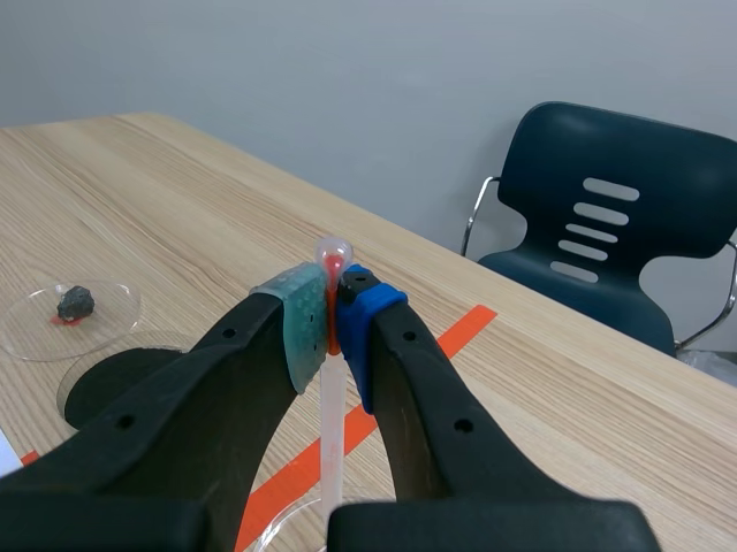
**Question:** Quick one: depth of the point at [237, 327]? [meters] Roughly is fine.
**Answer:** 0.09 meters

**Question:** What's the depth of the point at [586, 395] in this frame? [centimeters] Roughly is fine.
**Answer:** 33 centimeters

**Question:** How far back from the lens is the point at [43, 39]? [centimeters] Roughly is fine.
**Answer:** 88 centimeters

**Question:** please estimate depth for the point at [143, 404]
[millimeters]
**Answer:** 65 millimeters

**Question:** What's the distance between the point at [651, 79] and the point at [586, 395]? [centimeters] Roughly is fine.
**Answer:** 81 centimeters

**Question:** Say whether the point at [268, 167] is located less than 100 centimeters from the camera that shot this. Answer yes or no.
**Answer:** Yes

